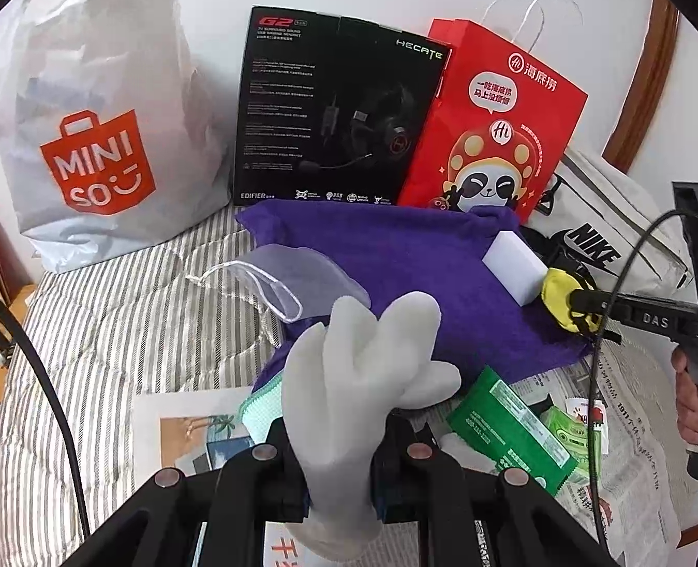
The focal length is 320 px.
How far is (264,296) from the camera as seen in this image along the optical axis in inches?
8.25

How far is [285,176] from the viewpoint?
34.9 cm

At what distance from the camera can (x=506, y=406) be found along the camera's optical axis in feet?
0.68

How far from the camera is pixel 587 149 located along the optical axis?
1.195 feet

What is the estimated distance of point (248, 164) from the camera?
1.062ft

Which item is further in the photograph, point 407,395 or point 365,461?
point 407,395

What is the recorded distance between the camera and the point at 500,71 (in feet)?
0.93

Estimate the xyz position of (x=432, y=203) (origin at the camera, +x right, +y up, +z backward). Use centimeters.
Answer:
(11.2, 10.8, -40.5)

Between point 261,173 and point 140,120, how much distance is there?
0.17 m

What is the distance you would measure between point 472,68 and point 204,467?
0.45 m

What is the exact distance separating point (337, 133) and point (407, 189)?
121 millimetres

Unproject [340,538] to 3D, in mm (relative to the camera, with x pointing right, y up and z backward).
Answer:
(-2, -79, -75)

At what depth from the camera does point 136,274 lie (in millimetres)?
259

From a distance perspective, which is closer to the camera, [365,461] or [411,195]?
[365,461]

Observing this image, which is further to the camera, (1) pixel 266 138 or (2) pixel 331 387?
(1) pixel 266 138

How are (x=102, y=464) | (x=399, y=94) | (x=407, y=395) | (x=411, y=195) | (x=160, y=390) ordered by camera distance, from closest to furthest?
(x=407, y=395) → (x=102, y=464) → (x=160, y=390) → (x=399, y=94) → (x=411, y=195)

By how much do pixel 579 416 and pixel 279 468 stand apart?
0.32 m

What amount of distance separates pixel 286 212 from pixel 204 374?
17.9 centimetres

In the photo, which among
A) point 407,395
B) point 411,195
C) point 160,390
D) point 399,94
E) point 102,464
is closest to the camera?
point 407,395

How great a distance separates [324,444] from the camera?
0.08m

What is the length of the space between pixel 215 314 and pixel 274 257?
0.07m

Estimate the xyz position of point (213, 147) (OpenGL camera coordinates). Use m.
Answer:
(-0.139, 0.145, -0.289)

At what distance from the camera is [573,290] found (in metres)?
0.25
